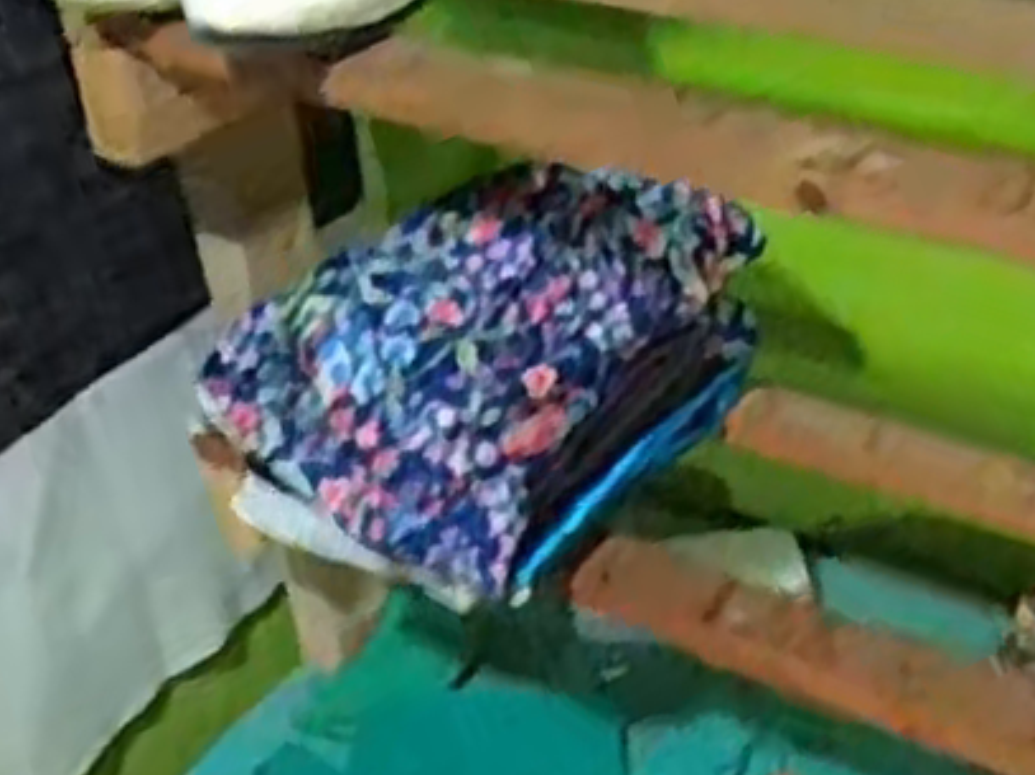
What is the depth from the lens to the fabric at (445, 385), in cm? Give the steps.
Opposite edges: (337, 536), (722, 198)
True span across the view ≈ 25.6 cm
Span in the image = √((722 - 337)² + (536 - 198)²) = 512 px
Focal length ≈ 1670 px
Depth = focal length × true span / span in the image = 1670 × 25.6 / 512 = 83.5 cm
